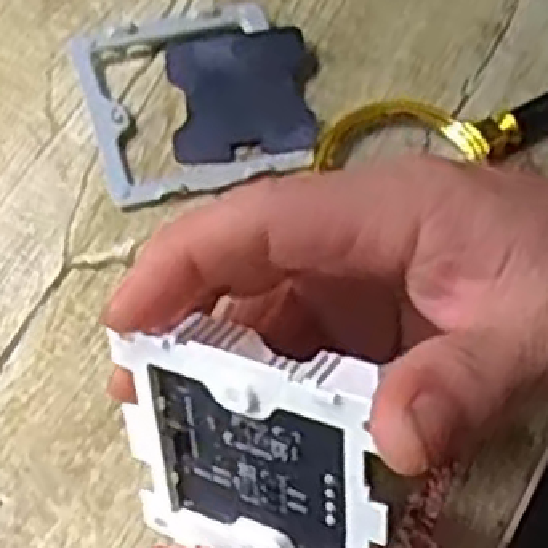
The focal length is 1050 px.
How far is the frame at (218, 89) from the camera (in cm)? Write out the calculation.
Opposite edges: (85, 110), (316, 63)
Real size: about 9.6 cm
Size in pixels = sqrt((316 - 85)^2 + (110 - 63)^2) = 236 px
Depth = focal length * real size / size in pixels = 1050 * 9.6 / 236 = 42.7 cm
